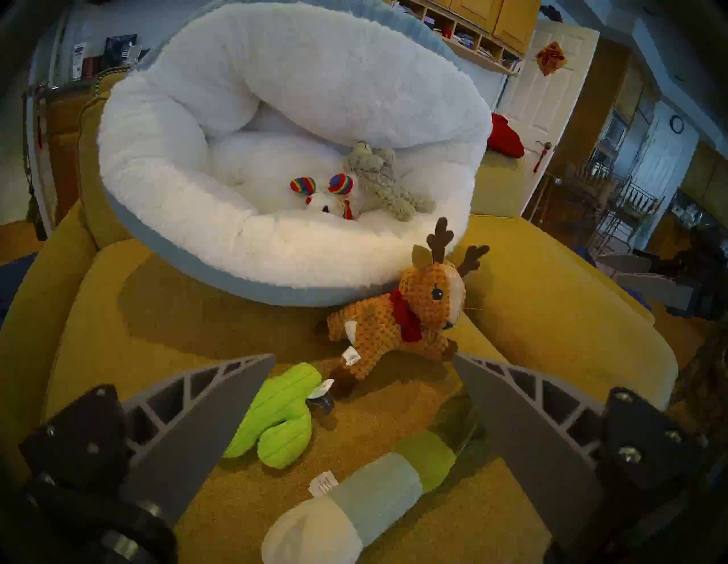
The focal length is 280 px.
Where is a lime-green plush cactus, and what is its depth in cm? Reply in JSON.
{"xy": [276, 422], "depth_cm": 21.1}
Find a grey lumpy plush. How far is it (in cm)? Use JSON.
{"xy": [372, 167], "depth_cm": 35.4}
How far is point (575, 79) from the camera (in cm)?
175.6
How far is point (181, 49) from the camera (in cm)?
22.2
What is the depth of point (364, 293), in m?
0.302
